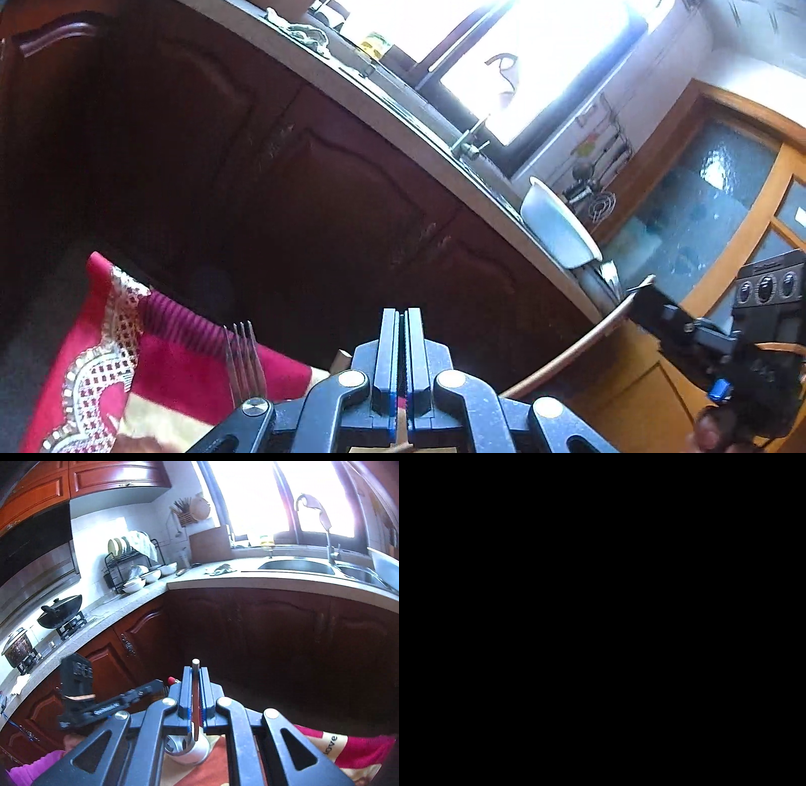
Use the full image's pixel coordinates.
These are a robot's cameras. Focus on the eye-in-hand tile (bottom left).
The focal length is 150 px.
Can you tell me whether pixel (313,698) or the white cylindrical utensil holder at pixel (192,748) is closer to the camera? Answer in a sentence.
Answer: In the comparison between pixel (313,698) and the white cylindrical utensil holder at pixel (192,748), the closer to the camera is the white cylindrical utensil holder at pixel (192,748).
distance camera pixel (98,669)
Tell me briefly.
Answer: In camera coordinates, pixel (98,669) has a depth of 63.7 cm.
Along the viewing direction, how far away is pixel (154,569)? Tell me briefly.
Answer: The camera is separated from pixel (154,569) by 110.8 cm.
Nearer to camera: pixel (243,585), or pixel (77,698)? Answer in a sentence.
Answer: Pixel (243,585) and pixel (77,698) differ in depth, and the closer of them is pixel (77,698).
What's the depth to pixel (176,753)? Answer in a sentence.
Answer: As far as I can tell, pixel (176,753) is 24.7 cm from the camera.
From where this photo was taken, how far away is pixel (167,544)? Tell me briefly.
Answer: The distance from the camera to pixel (167,544) is 135.9 cm.
